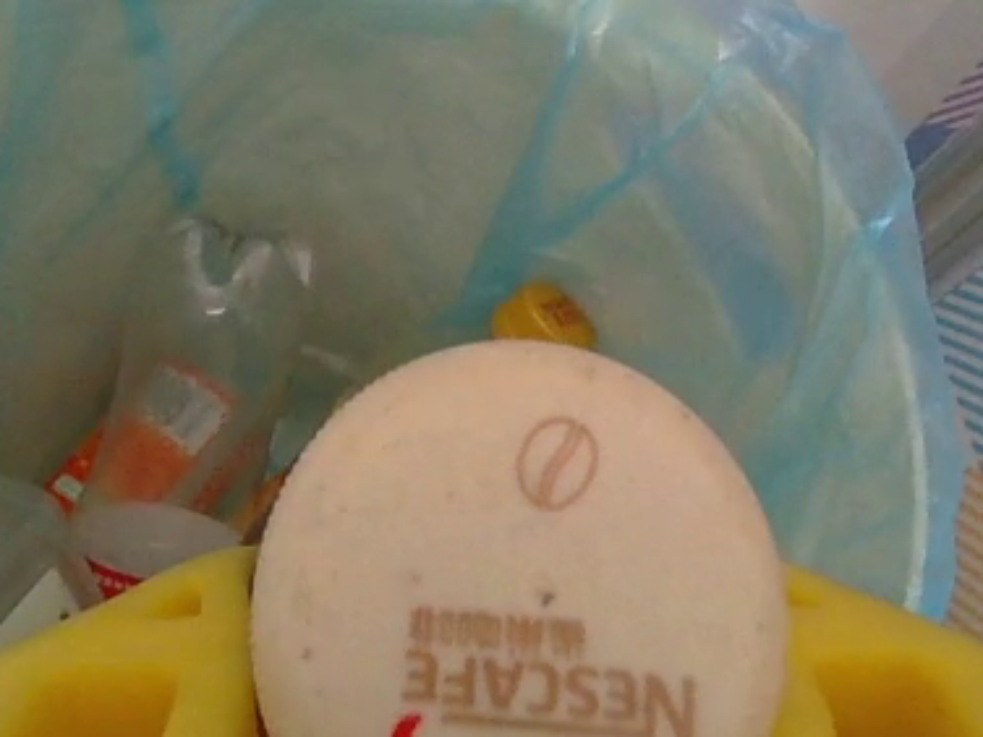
Moving the Nescafe bottle horizontally to reach the open bin at (861, 246): right or left?
Answer:
right
Along the camera's depth axis, is the open bin at (861, 246) farther or closer than the Nescafe bottle?
Answer:
farther
Starting at the Nescafe bottle in the picture, would you move down or up to reach the open bin at (861, 246)?
Answer:
up
